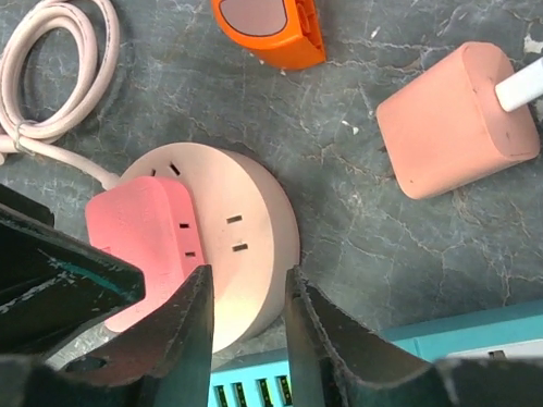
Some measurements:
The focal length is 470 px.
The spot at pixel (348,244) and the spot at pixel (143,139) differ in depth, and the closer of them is the spot at pixel (348,244).
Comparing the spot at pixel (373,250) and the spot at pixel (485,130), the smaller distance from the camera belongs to the spot at pixel (485,130).
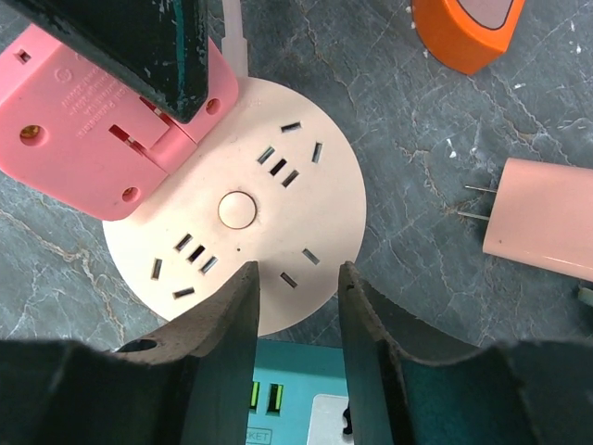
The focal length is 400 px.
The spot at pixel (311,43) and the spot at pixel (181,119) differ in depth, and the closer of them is the spot at pixel (181,119).
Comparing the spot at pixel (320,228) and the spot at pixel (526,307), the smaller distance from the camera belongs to the spot at pixel (320,228).
